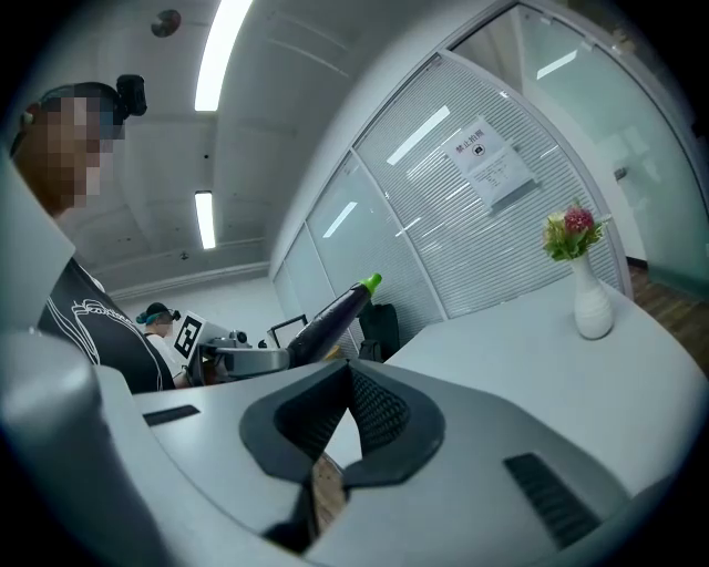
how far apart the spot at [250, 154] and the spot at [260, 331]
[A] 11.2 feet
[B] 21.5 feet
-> A
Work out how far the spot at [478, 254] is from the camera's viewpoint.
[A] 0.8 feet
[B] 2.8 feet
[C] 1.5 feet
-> B
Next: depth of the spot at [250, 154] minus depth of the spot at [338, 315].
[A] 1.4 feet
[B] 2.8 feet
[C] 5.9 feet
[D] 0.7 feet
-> C
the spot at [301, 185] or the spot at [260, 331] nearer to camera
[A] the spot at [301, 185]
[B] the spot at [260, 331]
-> A
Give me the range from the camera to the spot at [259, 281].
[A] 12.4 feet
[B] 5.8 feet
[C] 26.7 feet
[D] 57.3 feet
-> A
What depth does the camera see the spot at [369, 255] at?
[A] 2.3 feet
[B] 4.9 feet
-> B
